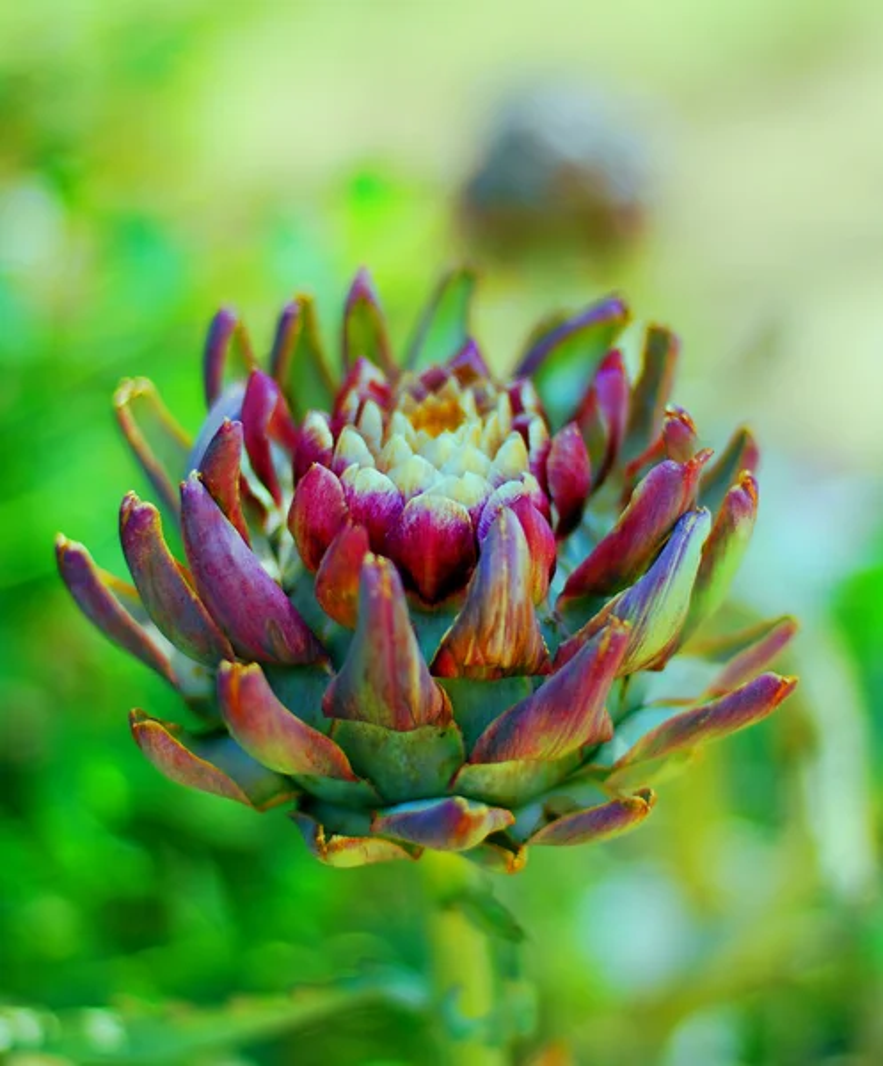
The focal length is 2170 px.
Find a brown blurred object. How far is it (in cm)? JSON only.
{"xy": [558, 175], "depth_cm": 81.8}
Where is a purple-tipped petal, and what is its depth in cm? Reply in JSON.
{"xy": [240, 587], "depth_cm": 38.3}
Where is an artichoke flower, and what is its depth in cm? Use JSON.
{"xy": [436, 580], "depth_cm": 39.3}
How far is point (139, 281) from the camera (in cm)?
69.7
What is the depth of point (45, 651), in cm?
69.8
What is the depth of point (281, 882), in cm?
65.1
